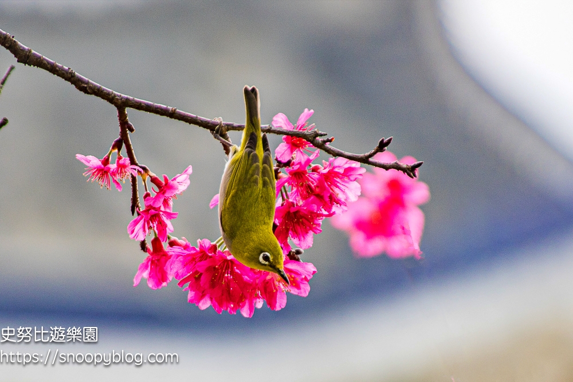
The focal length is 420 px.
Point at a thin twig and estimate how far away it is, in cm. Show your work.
Pixel: (130, 154)
Endpoints: (121, 107), (134, 212)
Size in the image = √((134 - 121)² + (212 - 107)²) = 106 px
True size ≈ 5.6 cm
Depth = focal length × true size / size in the image = 420 × 5.6 / 106 = 22.2 cm
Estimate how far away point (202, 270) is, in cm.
20.9
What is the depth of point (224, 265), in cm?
21.7
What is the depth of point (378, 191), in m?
0.242
